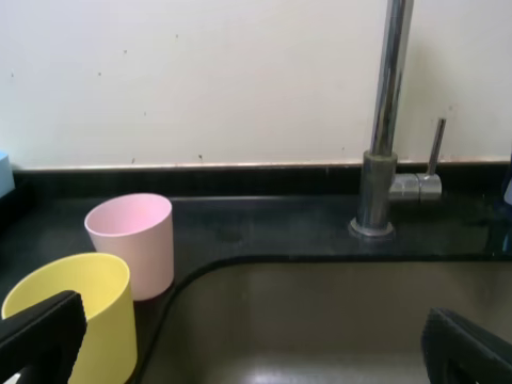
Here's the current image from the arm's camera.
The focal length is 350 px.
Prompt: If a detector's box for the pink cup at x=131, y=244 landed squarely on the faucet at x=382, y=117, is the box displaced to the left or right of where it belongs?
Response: Right.

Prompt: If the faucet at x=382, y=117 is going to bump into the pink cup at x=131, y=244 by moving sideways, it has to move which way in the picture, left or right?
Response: Left.

